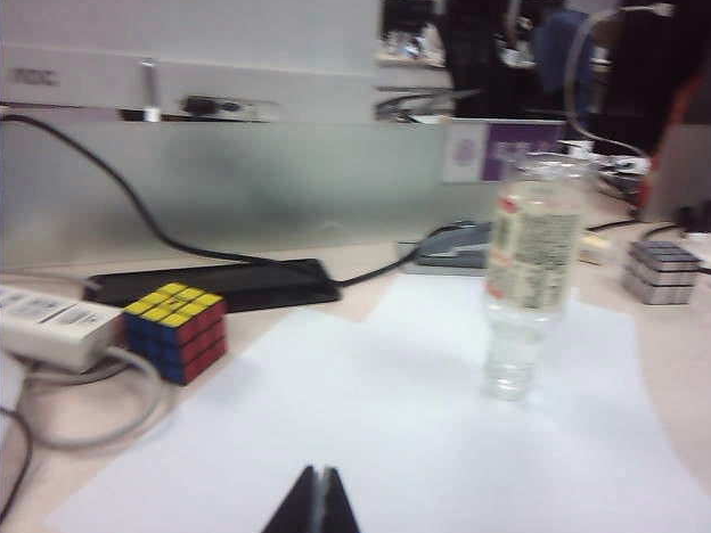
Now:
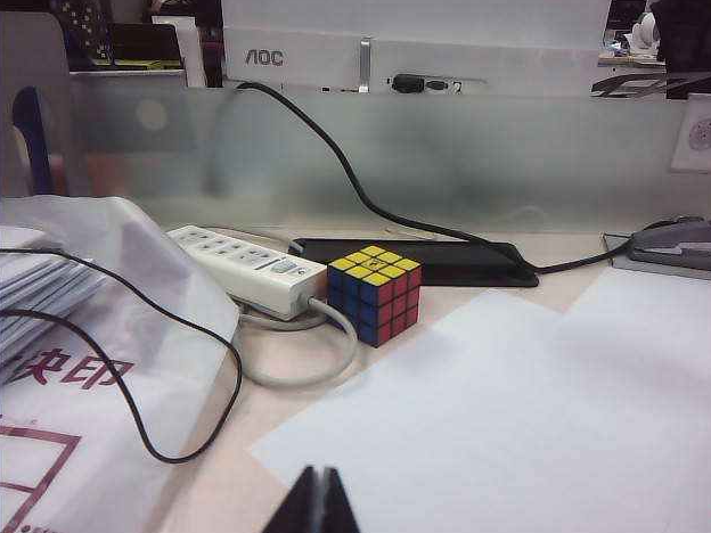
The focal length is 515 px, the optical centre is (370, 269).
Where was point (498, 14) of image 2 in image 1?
[282, 40]
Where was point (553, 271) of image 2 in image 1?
[353, 283]
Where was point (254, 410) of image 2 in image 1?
[51, 477]
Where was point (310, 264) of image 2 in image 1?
[102, 310]
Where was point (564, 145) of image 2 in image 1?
[353, 165]
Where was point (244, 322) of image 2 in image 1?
[33, 381]
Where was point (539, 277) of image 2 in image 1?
[341, 290]
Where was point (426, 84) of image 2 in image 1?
[217, 106]
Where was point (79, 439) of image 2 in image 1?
out of view
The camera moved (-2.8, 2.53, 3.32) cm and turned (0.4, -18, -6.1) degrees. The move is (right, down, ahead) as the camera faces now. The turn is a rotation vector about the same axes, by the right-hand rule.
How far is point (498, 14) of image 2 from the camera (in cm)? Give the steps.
In image 1: (282, 40)
Lens distortion: small
Corrected for the turn = (282, 40) rotated by (-0.4, 18, 6.1) degrees = (470, 44)
Shift in y = 44 - 14 = 30 px
Pixels from centre = 44 - 269 = -225 px
Depth = (focal length · move down - pixels from centre · move ahead) / shift = (515 · 2.53 - (-225) · 3.32) / 30 = (1302.95 - (-747)) / 30 = 2049.95 / 30 = 68.3 cm
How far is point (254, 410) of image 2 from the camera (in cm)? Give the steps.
In image 1: (51, 477)
Lens distortion: small
Corrected for the turn = (51, 477) rotated by (-0.4, 18, 6.1) degrees = (226, 431)
Shift in x = 226 - 254 = -28 px
Pixels from centre = 226 - 370 = -144 px
Depth = (focal length · move right - pixels from centre · move ahead) / shift = (515 · (-2.8) - (-144) · 3.32) / (-28) = (-1442 - (-478.08)) / (-28) = -963.92 / (-28) = 34.4 cm
